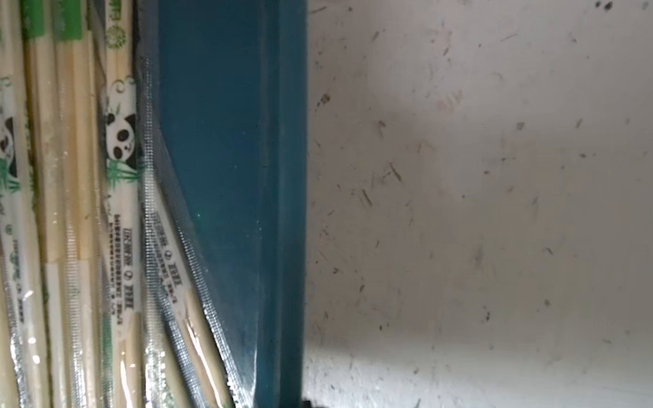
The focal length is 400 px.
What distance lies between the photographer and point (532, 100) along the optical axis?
0.152m

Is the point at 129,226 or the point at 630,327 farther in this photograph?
the point at 630,327

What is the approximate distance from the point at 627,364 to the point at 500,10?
0.126 meters

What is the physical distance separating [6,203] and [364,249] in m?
0.129

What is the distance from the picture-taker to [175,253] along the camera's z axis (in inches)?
5.42

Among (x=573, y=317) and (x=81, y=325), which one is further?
(x=573, y=317)

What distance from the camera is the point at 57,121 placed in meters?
0.129

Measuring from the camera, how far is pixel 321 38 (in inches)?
5.82

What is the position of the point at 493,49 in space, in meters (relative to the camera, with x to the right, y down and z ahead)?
(0.058, -0.051, 0.152)

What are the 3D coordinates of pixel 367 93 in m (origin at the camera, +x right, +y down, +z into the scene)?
(0.014, -0.038, 0.149)

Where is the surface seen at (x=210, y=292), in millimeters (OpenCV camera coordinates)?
(-43, 30, 141)

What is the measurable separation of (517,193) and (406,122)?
4.6 cm

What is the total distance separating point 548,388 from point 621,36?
0.119 metres

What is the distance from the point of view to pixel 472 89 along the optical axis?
5.95 inches

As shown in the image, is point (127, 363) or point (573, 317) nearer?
point (127, 363)

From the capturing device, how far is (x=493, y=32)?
15.2 cm

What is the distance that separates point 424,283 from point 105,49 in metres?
0.138

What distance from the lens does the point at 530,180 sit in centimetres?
15.2

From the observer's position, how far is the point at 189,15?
0.139m

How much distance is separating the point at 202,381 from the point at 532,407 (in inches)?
4.71

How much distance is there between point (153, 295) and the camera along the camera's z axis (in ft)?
0.446
